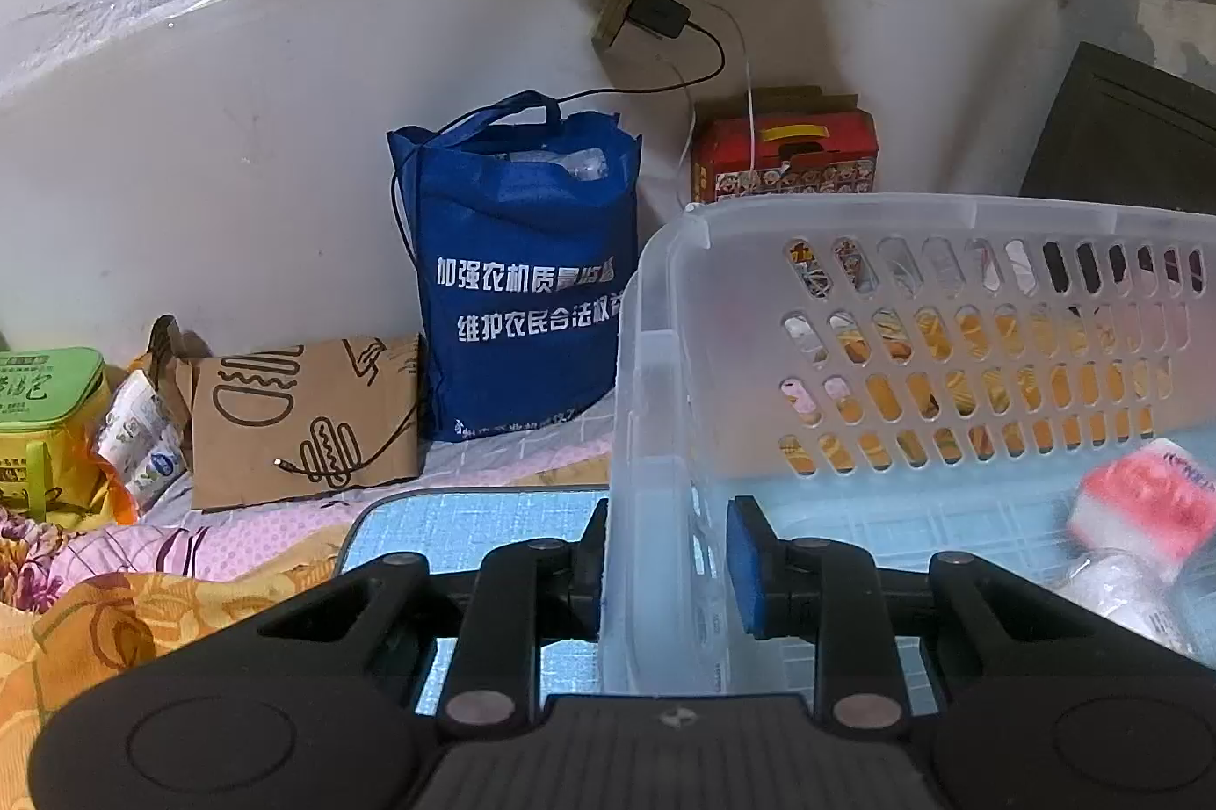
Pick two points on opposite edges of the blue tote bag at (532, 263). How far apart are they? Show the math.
Real size ≈ 37.7 cm
Endpoints: (507, 98), (557, 420)
Size in pixels = √((557 - 507)² + (420 - 98)²) = 326 px
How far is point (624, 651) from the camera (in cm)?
9.2
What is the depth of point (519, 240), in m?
0.642
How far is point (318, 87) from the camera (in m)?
0.596
